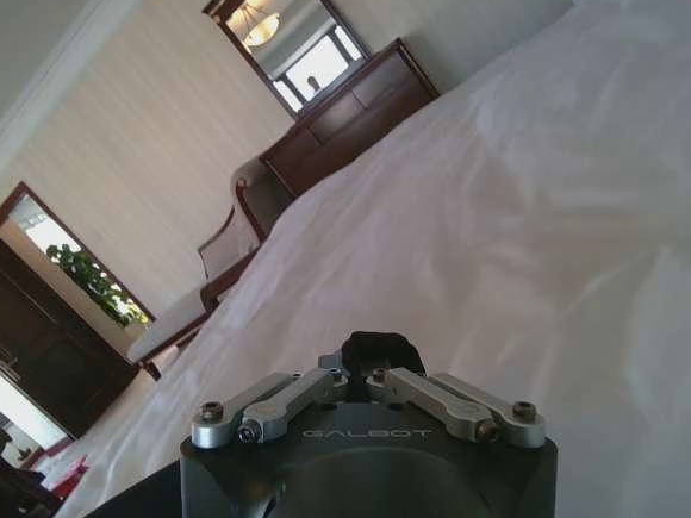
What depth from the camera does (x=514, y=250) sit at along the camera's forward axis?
0.36 meters

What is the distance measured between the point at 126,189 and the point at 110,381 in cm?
204.1

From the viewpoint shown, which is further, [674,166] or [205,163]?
[205,163]

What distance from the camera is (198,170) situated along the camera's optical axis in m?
3.72

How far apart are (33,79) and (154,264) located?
173.6 cm

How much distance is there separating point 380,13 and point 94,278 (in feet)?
12.81

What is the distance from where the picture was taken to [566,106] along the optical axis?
502mm

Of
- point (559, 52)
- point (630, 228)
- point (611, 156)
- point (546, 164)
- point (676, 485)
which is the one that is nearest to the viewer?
point (676, 485)

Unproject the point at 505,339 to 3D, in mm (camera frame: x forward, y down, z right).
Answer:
(287, 49, 97)

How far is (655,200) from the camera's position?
0.980 feet

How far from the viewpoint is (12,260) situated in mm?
4453

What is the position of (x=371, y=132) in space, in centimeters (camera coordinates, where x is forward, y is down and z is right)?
(291.5, -78.7, 15.8)

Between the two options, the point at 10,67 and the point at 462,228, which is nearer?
the point at 462,228

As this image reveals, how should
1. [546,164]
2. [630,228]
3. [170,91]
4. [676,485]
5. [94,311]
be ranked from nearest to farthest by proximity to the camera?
[676,485] → [630,228] → [546,164] → [170,91] → [94,311]

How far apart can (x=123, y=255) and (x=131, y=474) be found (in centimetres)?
409.9

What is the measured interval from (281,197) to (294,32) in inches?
44.22

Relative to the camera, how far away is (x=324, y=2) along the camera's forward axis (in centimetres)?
302.7

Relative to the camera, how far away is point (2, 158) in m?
3.90

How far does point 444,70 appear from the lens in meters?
3.13

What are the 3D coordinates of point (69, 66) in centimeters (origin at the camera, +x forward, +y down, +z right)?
(347.8, -148.5, -211.9)

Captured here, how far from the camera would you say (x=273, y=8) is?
10.173 ft

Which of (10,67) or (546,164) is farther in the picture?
(10,67)

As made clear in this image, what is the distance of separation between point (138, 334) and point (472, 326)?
18.009 feet
